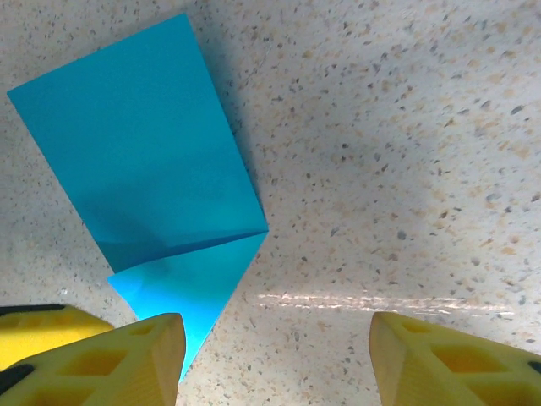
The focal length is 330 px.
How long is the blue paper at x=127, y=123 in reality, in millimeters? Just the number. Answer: 144
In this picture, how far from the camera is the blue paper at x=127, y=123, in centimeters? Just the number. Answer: 15.7
